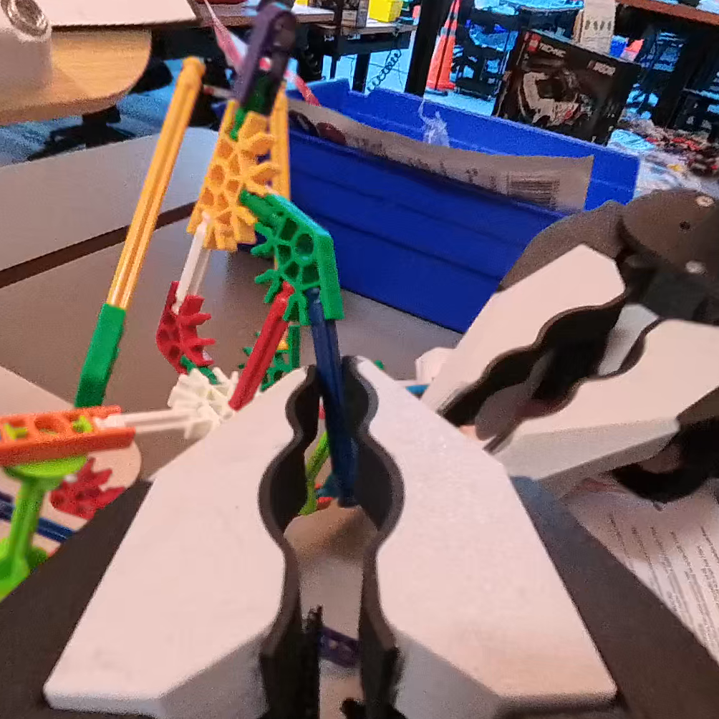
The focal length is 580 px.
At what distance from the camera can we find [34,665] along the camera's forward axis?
0.200 feet

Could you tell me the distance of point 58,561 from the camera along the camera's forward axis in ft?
0.246

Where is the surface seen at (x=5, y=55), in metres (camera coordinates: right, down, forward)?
(-0.099, -0.082, 0.169)

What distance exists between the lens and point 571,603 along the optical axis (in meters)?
0.071

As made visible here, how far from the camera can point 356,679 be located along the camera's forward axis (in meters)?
0.201

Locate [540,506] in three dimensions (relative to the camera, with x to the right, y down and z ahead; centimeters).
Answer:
(2.8, 2.4, 8.8)

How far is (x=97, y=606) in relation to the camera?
6.8cm

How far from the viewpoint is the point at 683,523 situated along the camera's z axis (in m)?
0.280

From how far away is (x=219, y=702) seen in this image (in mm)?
62

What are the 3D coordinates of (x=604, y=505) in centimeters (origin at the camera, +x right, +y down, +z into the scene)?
(12.3, 7.7, 28.8)

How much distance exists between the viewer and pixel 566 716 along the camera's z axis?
0.058 m

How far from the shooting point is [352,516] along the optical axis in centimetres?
26.7
